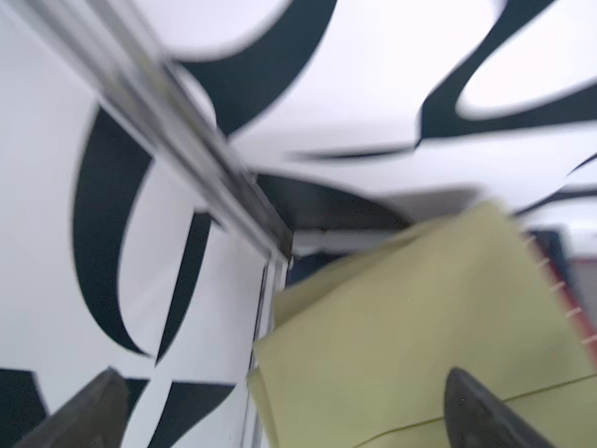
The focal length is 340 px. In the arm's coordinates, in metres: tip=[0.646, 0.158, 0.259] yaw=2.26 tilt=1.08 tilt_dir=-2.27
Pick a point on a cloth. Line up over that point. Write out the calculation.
Cloth: pixel (426, 304)
Spot straight below the gripper: (346, 416)
Offset right in the picture ~ 0.058 m
Offset up in the picture ~ 0.058 m
Picture right, in the arm's axes = (cos(yaw), sin(yaw)) = (cos(2.26), sin(2.26)) = (-0.636, 0.772)
Picture up, in the arm's axes = (-sin(yaw), cos(yaw)) = (-0.772, -0.636)
Move = offset right * picture right + offset up * picture up = 0.058 * (-0.636, 0.772) + 0.058 * (-0.772, -0.636) = (-0.082, 0.008) m
Goal = tip + move = (0.646, 0.158) + (-0.082, 0.008) = (0.564, 0.166) m
Length of the move = sqrt((-0.082)**2 + 0.008**2) = 0.082 m
Lined up before moving (within 0.02 m)? 0.082 >= 0.02, so no
